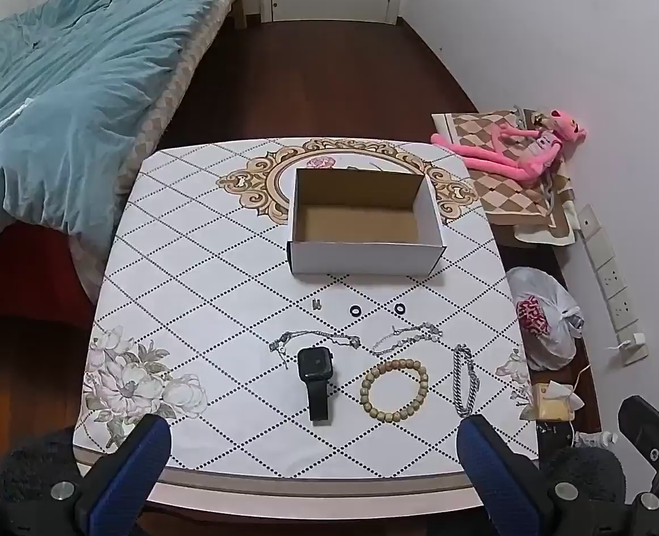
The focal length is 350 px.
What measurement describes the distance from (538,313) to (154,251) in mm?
802

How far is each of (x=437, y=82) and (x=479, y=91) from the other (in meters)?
0.371

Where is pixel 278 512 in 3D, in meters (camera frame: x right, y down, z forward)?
(-0.050, 0.247, 0.288)

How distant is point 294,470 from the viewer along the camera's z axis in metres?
0.314

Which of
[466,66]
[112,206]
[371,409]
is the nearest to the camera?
[371,409]

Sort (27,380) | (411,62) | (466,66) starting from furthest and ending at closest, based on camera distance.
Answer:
(411,62), (466,66), (27,380)

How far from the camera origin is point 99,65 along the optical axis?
0.512 metres

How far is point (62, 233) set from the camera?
0.436 meters

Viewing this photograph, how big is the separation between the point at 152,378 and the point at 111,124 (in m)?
0.417

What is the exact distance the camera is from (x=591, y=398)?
0.723 m

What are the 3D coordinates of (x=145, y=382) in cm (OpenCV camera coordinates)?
(-21.4, 12.7, 34.9)

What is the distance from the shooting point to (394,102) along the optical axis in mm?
1438

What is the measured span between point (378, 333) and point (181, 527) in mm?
666

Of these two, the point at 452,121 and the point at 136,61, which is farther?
the point at 452,121

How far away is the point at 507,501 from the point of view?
0.068 meters

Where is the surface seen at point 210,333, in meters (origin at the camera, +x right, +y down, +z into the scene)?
(-0.140, 0.074, 0.387)

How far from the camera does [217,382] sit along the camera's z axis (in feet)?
1.173

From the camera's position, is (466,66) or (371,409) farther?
(466,66)

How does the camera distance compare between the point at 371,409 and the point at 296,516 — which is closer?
the point at 296,516

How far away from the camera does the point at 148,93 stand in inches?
22.42

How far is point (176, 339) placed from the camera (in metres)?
0.379

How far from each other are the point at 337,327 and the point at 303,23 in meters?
2.381

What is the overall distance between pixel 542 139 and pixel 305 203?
2.586ft
